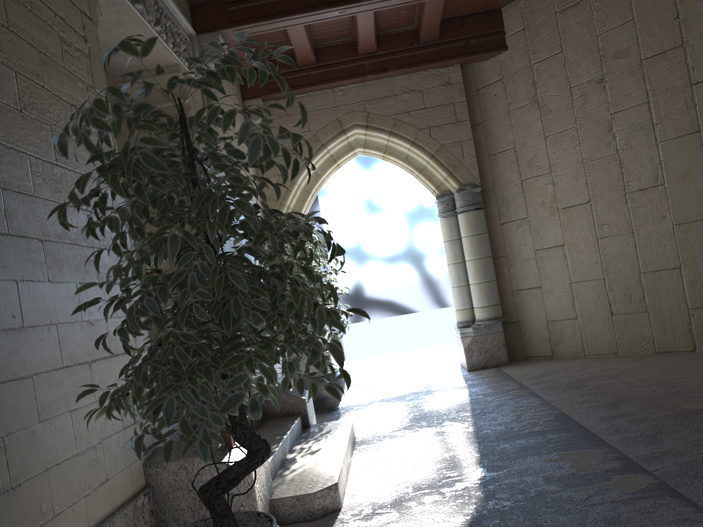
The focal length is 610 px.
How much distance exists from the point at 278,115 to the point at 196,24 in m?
1.66

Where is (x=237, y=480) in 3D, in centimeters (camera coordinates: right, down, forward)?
(-30, 50, 160)

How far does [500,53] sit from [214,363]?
206 inches

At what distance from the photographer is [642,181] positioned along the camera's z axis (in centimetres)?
497

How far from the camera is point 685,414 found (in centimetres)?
314

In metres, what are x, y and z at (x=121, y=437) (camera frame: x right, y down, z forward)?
(-0.84, 0.53, 2.21)

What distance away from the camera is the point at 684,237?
4791mm

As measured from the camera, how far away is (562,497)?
7.57 ft

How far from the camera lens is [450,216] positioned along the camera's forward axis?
6008 mm

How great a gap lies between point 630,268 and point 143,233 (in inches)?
182

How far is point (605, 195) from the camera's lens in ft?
17.1

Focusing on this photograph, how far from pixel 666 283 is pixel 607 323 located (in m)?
0.61

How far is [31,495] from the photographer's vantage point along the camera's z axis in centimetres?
165

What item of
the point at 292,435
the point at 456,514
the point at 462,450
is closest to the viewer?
the point at 456,514

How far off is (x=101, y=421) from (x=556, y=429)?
2.30 metres

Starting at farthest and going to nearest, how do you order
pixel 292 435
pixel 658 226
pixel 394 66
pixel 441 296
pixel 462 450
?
pixel 441 296
pixel 394 66
pixel 658 226
pixel 292 435
pixel 462 450

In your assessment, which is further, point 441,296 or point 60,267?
point 441,296

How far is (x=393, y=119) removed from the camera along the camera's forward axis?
5906 millimetres

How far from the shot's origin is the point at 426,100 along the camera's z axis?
5.89 metres

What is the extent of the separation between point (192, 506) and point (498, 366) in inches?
159

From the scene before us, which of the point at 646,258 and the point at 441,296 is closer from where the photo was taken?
the point at 646,258

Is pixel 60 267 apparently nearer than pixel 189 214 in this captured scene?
No

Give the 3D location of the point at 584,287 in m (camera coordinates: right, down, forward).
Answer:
(2.09, -0.04, 5.44)
